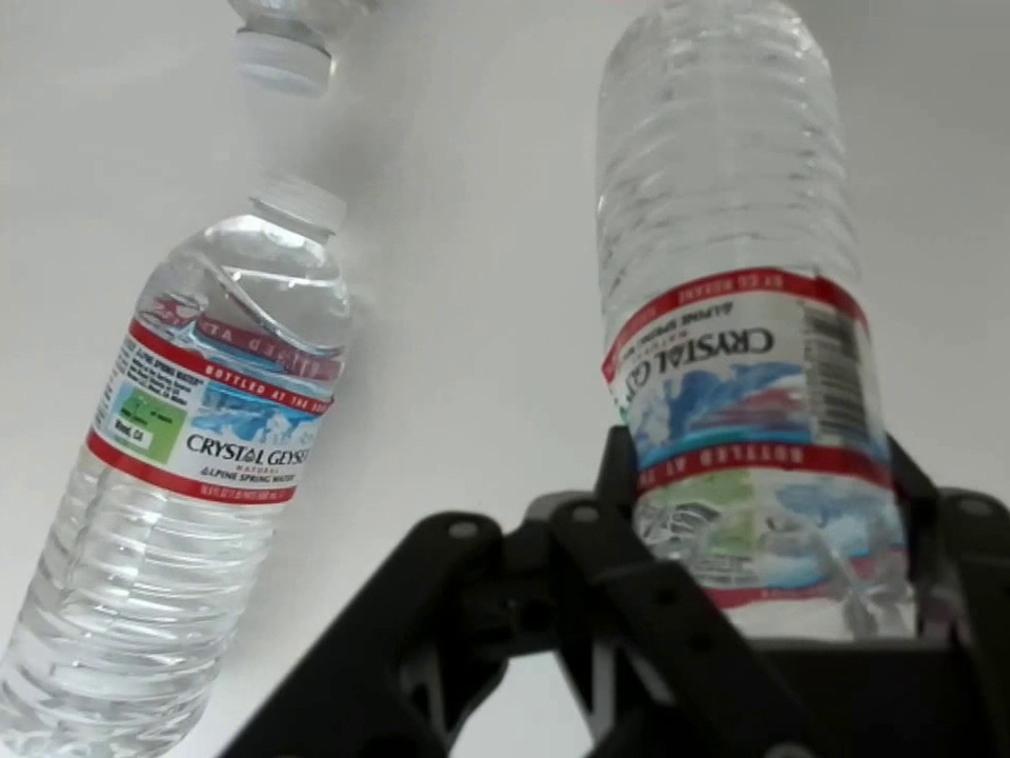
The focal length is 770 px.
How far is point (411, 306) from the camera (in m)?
0.285
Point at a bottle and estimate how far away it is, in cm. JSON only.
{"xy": [227, 364], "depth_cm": 22.1}
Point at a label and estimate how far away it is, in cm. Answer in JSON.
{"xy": [200, 430], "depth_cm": 21.8}
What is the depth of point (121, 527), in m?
0.220
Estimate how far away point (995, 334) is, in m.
0.274
